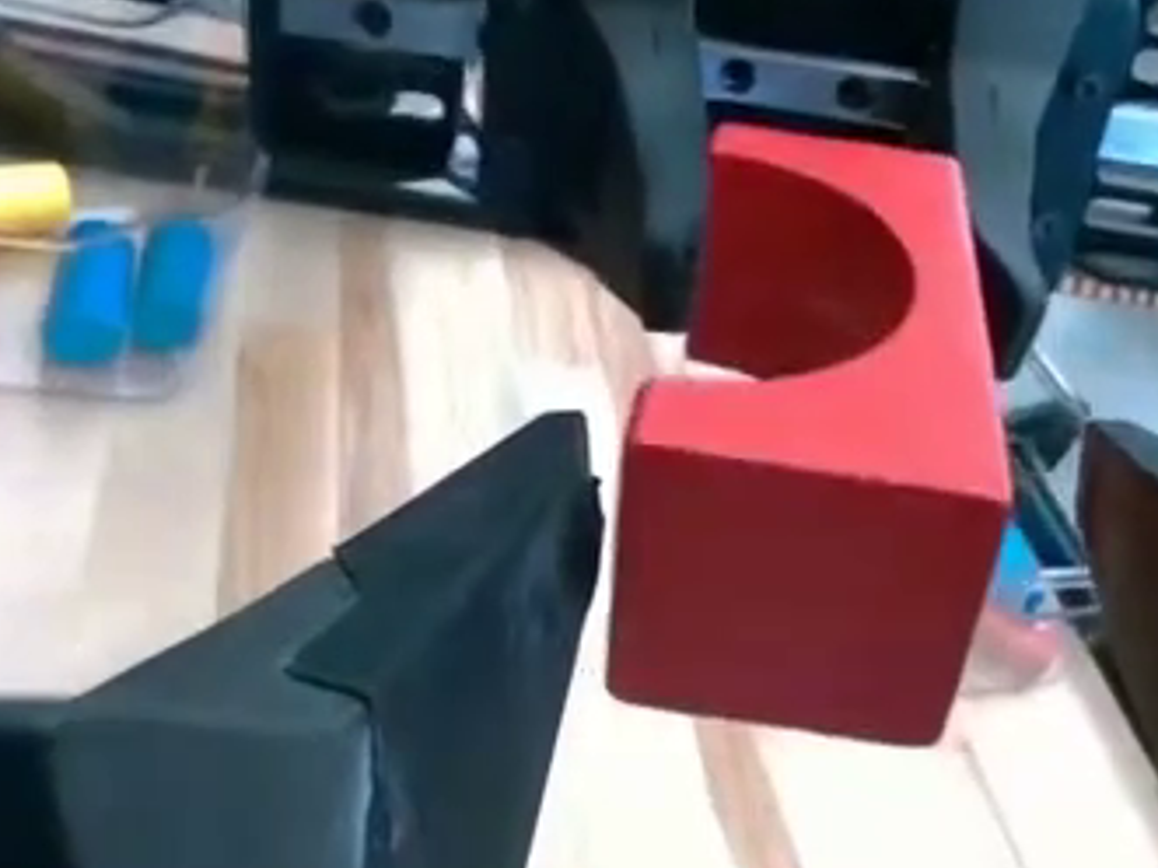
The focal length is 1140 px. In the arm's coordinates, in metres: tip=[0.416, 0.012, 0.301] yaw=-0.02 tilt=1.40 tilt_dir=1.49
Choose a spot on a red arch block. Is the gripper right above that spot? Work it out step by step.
Red arch block: pixel (809, 474)
Spot straight below the gripper: (856, 465)
Gap right in the picture ≈ -0.011 m
Gap up in the picture ≈ -0.019 m
Picture right, in the arm's axes = (cos(yaw), sin(yaw)) = (cos(-0.02), sin(-0.02)) = (1.000, -0.020)
Picture up, in the arm's axes = (-sin(yaw), cos(yaw)) = (0.020, 1.000)
Move = gap right × picture right + gap up × picture up = -0.011 × (1.000, -0.020) + (-0.019) × (0.020, 1.000) = (-0.011, -0.019) m
Goal = tip + move = (0.416, 0.012) + (-0.011, -0.019) = (0.405, -0.007) m
Distance to move = √((-0.011)² + (-0.019)²) = 0.022 m
Lined up (within 0.02 m)? 0.022 ≥ 0.02, so no
